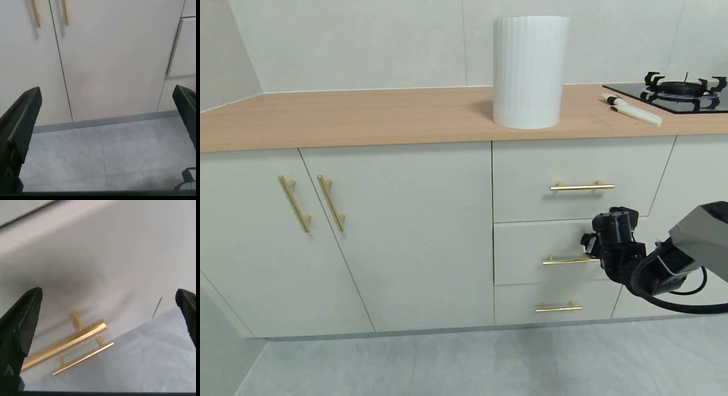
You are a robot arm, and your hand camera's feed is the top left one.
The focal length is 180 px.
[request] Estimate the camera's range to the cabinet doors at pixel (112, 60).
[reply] ~64.7 centimetres
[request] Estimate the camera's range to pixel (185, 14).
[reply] ~57.2 centimetres
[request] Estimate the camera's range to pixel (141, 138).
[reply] ~92.3 centimetres
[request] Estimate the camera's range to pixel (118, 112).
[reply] ~86.1 centimetres
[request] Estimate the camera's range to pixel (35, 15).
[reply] ~50.0 centimetres
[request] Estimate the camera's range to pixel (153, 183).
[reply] ~76.9 centimetres
